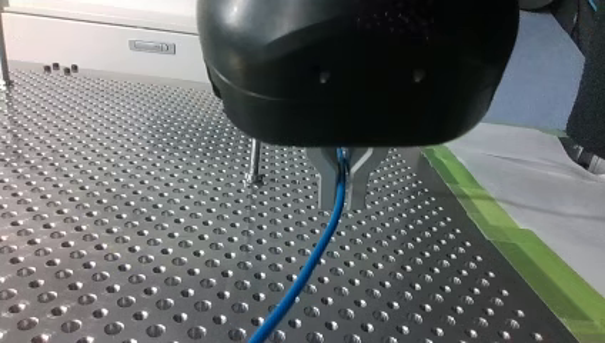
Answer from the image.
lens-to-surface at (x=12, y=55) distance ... 111.5 cm
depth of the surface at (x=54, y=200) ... 31.8 cm
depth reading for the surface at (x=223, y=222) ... 32.3 cm
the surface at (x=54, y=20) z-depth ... 110.1 cm
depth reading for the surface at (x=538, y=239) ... 36.8 cm
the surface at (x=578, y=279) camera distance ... 31.7 cm
